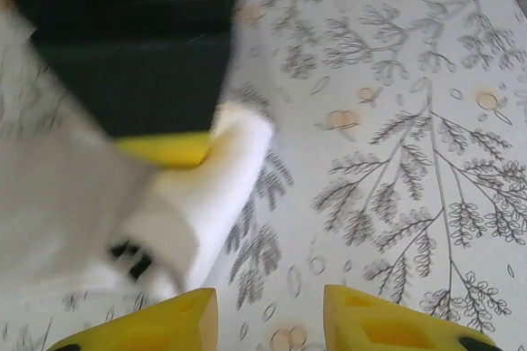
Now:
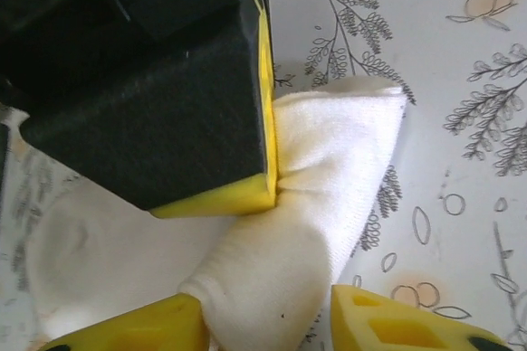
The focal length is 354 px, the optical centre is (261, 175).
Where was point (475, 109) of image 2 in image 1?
[332, 195]
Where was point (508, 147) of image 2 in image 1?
[352, 224]
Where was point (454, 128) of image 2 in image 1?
[318, 207]
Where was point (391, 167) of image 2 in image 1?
[273, 235]
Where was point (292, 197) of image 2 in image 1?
moved
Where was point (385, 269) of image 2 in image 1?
[267, 317]
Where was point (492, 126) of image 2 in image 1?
[343, 208]
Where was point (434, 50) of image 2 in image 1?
[306, 146]
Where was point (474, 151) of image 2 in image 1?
[331, 226]
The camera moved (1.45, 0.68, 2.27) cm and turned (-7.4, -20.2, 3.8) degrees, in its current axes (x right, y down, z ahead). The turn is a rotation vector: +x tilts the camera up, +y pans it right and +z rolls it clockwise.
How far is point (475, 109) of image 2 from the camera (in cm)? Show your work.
Same point in image 1: (332, 195)
Lens distortion: small
Without the rotation = (332, 195) rotated by (7.4, 20.2, -3.8) degrees = (478, 138)
Shift in y = 138 - 109 = 29 px
Pixels from centre = 138 - 175 = -37 px
Depth = (focal length · move down - pixels from centre · move ahead) / shift = (354 · 0.68 - (-37) · 2.27) / 29 = (240.72 - (-83.99)) / 29 = 324.71 / 29 = 11.2 cm
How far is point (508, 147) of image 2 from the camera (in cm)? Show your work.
Same point in image 1: (352, 224)
Lens distortion: small
Without the rotation = (352, 224) rotated by (7.4, 20.2, -3.8) degrees = (506, 170)
Shift in y = 170 - 147 = 23 px
Pixels from centre = 170 - 175 = -5 px
Depth = (focal length · move down - pixels from centre · move ahead) / shift = (354 · 0.68 - (-5) · 2.27) / 23 = (240.72 - (-11.35)) / 23 = 252.07 / 23 = 11.0 cm
